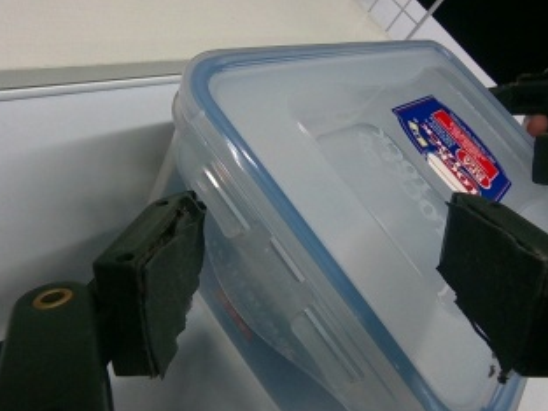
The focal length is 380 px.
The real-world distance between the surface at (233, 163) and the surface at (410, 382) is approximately 7.0cm.
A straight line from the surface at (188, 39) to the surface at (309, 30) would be 10.6cm long.
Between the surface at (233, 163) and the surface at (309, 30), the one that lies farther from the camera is the surface at (309, 30).
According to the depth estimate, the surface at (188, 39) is 19.8cm from the camera.
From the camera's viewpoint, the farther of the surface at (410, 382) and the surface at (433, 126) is the surface at (433, 126).
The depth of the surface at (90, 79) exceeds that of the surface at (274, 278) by 7.2cm.
